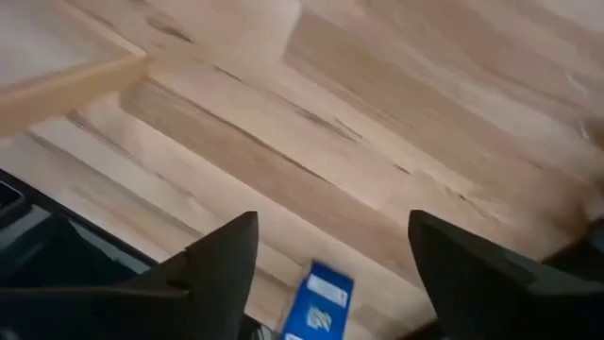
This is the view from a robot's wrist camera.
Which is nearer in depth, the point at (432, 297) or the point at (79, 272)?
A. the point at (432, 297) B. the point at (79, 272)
A.
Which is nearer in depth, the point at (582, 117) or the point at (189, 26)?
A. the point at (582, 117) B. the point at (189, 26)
A.
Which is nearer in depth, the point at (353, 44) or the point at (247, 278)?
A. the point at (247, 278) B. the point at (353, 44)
A.
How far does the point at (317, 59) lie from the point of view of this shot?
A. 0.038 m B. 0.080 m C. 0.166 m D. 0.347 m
C.
